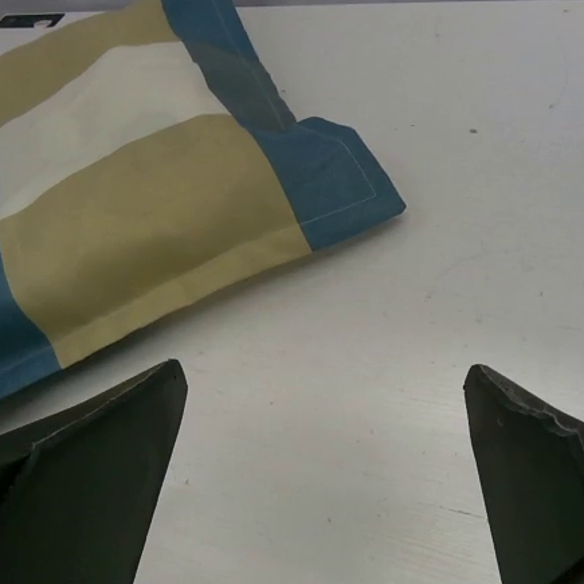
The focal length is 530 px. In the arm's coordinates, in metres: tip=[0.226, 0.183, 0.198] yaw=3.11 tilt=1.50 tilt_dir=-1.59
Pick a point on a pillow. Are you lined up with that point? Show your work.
Pillow: pixel (120, 169)
Where the gripper would land if lowered straight down: (395, 531)
Gap right in the picture ≈ -0.174 m
Gap up in the picture ≈ 0.229 m
Picture right, in the arm's axes = (cos(yaw), sin(yaw)) = (cos(3.11), sin(3.11)) = (-1.000, 0.032)
Picture up, in the arm's axes = (-sin(yaw), cos(yaw)) = (-0.032, -1.000)
Move = gap right · picture right + gap up · picture up = -0.174 · (-1.000, 0.032) + 0.229 · (-0.032, -1.000) = (0.167, -0.235) m
Goal = tip + move = (0.226, 0.183) + (0.167, -0.235) = (0.393, -0.052) m
Length of the move = √(0.167² + (-0.235)²) = 0.288 m
Lined up (within 0.02 m)? 0.288 ≥ 0.02, so no
